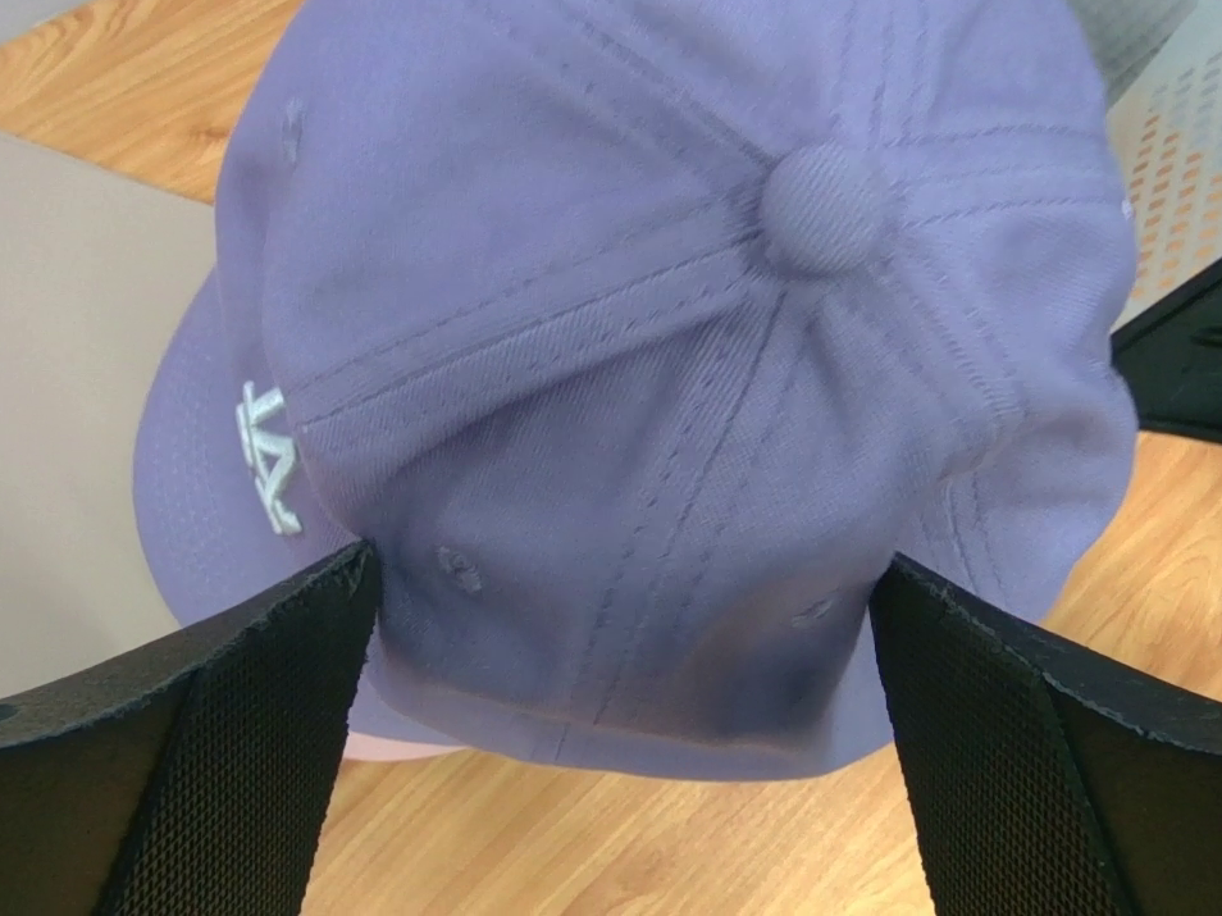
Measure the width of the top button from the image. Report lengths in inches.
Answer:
0.5 inches.
